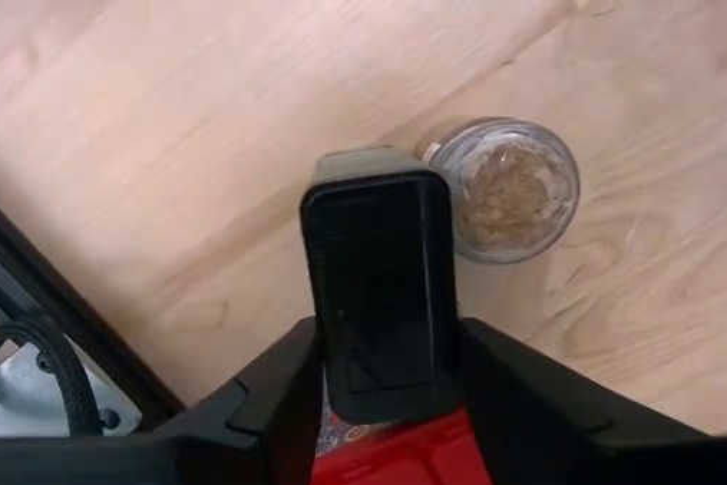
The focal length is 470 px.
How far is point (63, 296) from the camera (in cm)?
17.6
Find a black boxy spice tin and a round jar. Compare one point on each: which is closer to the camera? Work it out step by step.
Black boxy spice tin: at (380, 273), depth ≈ 9.6 cm
Round jar: at (505, 188), depth ≈ 11.8 cm
Depths: 9.6 < 11.8
Closer: black boxy spice tin
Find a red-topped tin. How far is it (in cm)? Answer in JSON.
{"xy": [402, 467], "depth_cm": 11.1}
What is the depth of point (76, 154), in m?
0.168
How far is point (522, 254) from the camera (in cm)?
12.3
